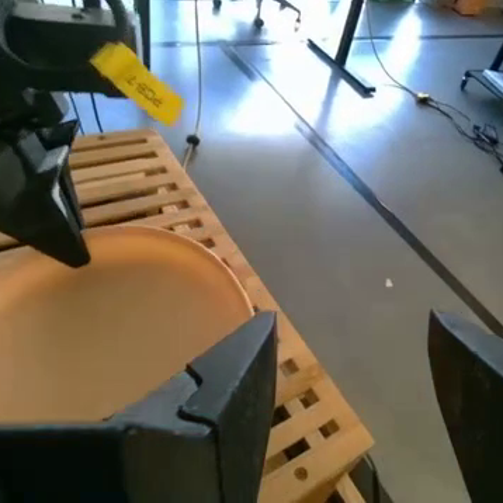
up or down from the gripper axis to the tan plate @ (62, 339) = down
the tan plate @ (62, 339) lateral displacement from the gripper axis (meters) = left by 0.157
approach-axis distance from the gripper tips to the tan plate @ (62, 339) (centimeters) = 13.3
